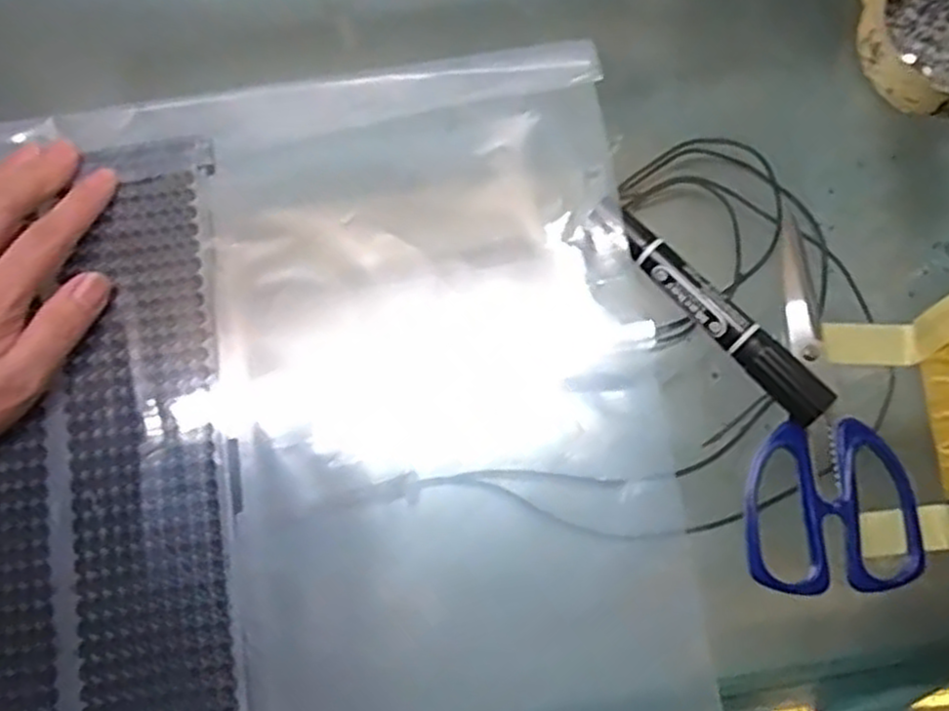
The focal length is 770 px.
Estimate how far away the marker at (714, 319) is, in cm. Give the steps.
Opposite edges: (618, 212), (823, 414)
True size across the view ≈ 13.4 cm
Size in pixels = √((823 - 618)² + (414 - 212)²) = 288 px
Depth = focal length · true size / size in pixels = 770 · 13.4 / 288 = 35.8 cm
